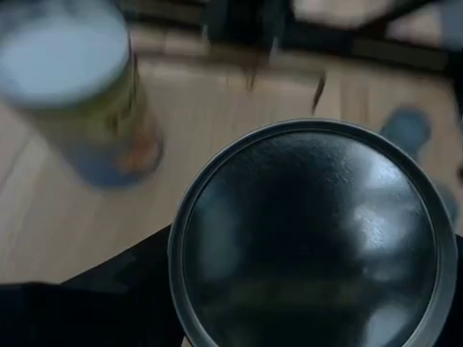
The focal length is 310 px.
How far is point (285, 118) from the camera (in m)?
0.265
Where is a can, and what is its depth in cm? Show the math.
Position in the image: (52, 61)
Endpoints: (34, 127), (127, 28)
Size in pixels = sqrt((127 - 34)^2 + (127 - 28)^2) = 136 px
Physical size: about 6.7 cm
Distance = focal length * physical size / size in pixels = 310 * 6.7 / 136 = 15.3 cm
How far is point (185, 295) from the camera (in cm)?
7.2
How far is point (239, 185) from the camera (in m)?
0.078
